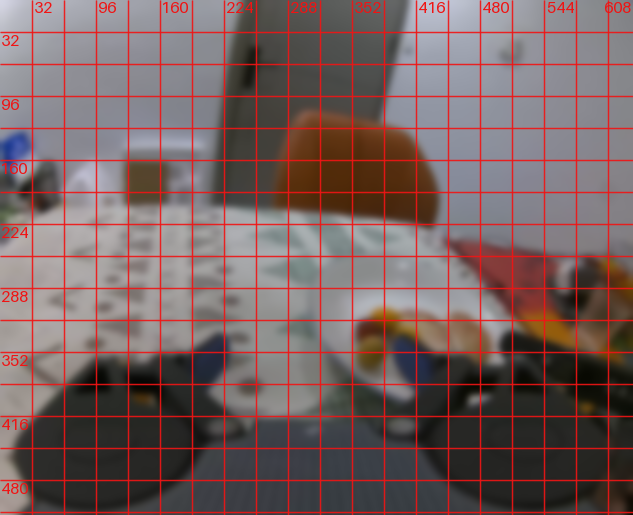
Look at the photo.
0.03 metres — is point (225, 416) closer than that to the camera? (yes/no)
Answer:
no
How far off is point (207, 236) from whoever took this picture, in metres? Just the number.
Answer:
0.374
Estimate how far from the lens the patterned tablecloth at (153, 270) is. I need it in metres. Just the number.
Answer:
0.293
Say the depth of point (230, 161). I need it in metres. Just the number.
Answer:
1.548
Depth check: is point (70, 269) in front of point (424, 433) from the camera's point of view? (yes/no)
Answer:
no
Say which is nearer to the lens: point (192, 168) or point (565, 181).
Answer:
point (565, 181)
